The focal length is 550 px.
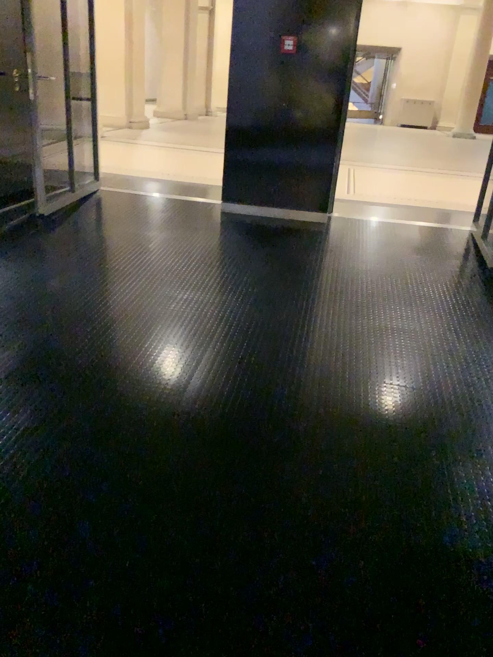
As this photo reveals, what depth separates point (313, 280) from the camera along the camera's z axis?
3836mm

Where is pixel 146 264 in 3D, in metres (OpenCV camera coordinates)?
(-0.71, -0.41, 3.89)

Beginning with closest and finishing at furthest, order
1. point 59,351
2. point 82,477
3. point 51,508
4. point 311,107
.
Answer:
point 51,508
point 82,477
point 59,351
point 311,107

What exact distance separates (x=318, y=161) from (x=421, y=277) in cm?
150

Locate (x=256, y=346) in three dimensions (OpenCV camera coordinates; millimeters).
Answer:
(61, 136, 2961)

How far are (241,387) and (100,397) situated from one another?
655mm

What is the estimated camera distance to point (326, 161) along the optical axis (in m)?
4.86

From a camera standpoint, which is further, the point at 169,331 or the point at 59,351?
the point at 169,331

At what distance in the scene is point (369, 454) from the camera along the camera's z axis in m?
2.21

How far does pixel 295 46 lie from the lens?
4621mm

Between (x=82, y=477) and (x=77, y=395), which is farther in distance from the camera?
(x=77, y=395)

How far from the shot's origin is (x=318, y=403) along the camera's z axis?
2533mm

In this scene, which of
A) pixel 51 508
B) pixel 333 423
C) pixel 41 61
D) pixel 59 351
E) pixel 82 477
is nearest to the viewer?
pixel 51 508

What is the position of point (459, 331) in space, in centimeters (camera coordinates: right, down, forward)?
(127, 6, 325)

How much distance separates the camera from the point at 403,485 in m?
2.07

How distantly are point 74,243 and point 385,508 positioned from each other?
315 cm

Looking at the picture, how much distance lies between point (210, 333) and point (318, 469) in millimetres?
1158

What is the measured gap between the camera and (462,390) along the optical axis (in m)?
2.68

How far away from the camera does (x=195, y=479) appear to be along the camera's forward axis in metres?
2.02

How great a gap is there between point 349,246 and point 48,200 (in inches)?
101

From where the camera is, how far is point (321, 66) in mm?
4617

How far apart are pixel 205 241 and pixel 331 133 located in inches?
59.9
